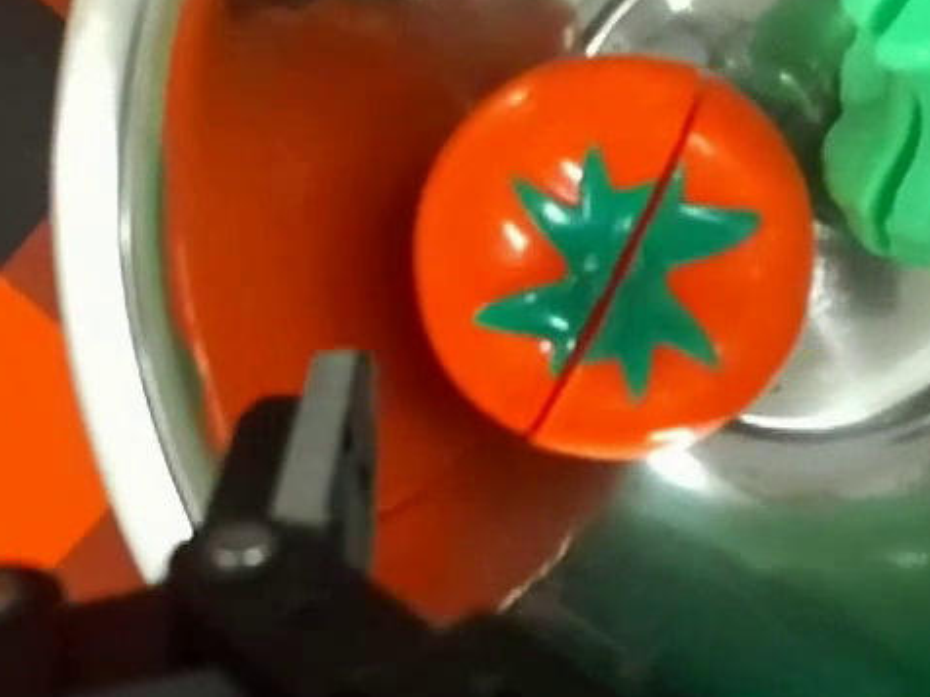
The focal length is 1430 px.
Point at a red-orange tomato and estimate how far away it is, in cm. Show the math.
Location: (616, 204)
Endpoints: (613, 59), (613, 457)
Apparent span = 457 - 59 = 398 px
Physical span: about 5.9 cm
Distance = focal length * physical span / apparent span = 1430 * 5.9 / 398 = 21.2 cm
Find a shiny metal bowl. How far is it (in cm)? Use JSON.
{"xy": [911, 506], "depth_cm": 22.7}
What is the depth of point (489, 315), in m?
0.209
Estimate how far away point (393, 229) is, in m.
0.220
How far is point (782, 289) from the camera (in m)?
0.209
